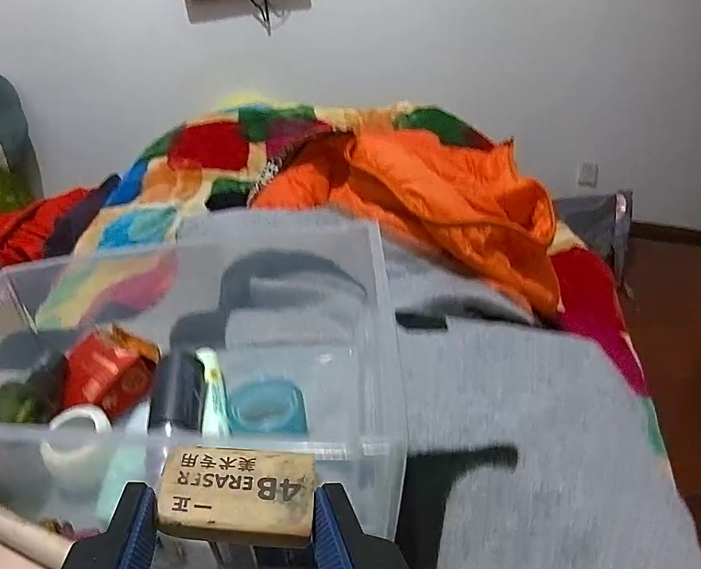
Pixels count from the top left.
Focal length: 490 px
Which is closer: the grey blanket at pixel (517, 486), the eraser at pixel (237, 496)?

the eraser

Could you tell me how far apart the eraser at pixel (237, 496) and the beige tube at pixel (17, 534) really are?

approximately 133 mm

Determine whether the point at (137, 304) or the point at (517, 59) is closer to the camera.

the point at (137, 304)

So how far away from us is the beige tube at pixel (17, 534) in this picture?

approximately 154 mm

How far off is the point at (53, 182) from whoever took this picture?

approximately 1744 mm

What distance is the point at (527, 48) from the camera at?

approximately 1565 mm

distance from camera to the point at (380, 44)?

approximately 1578 mm

Need the closer of the point at (256, 426) and the point at (374, 31) to the camera.

the point at (256, 426)

